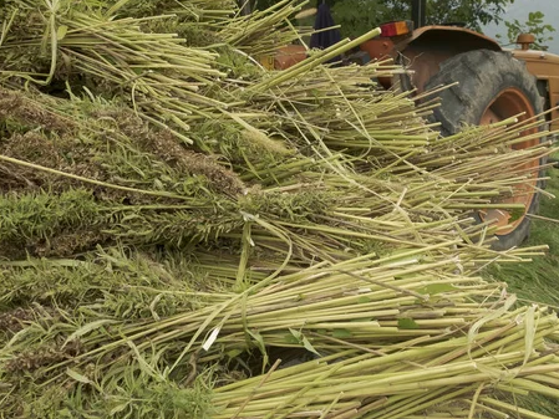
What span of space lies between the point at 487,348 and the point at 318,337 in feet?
1.03

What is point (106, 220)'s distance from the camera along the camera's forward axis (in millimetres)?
1131

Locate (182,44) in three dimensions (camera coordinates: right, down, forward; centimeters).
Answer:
(-27, -46, 154)

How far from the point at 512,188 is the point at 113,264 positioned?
1.35 metres

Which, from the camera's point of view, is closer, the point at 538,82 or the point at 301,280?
the point at 301,280

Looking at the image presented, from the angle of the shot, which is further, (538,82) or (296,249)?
(538,82)

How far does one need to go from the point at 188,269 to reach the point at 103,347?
27cm

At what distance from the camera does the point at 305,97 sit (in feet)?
5.37

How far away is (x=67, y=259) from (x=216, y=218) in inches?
12.0

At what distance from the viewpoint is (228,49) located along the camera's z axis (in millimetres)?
1689

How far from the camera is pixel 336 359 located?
1.15 meters

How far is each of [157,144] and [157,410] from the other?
0.52 metres

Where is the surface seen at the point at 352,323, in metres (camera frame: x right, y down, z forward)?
(0.14, 0.22, 1.07)

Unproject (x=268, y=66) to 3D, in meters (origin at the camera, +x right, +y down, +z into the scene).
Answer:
(-0.04, -0.52, 2.03)

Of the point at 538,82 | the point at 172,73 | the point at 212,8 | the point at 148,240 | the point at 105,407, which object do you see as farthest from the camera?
the point at 538,82

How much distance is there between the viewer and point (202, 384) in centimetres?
106

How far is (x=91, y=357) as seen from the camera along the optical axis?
104cm

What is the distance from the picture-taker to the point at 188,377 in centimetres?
109

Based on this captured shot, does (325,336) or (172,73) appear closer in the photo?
(325,336)

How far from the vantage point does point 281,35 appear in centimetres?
190

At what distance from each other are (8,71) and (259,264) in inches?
28.5

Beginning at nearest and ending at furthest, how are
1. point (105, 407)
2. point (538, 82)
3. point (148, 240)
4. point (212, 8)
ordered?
1. point (105, 407)
2. point (148, 240)
3. point (212, 8)
4. point (538, 82)

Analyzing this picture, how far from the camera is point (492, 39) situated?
331cm
